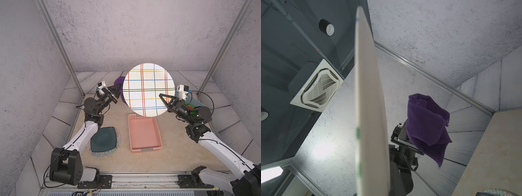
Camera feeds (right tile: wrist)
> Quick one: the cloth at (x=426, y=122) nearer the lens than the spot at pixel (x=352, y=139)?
yes
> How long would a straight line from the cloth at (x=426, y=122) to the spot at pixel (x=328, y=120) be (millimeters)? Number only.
673
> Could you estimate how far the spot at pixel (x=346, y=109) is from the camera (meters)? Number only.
0.707
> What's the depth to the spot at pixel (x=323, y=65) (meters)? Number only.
1.614
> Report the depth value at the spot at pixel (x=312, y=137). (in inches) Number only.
25.9
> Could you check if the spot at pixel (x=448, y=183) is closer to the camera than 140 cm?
yes
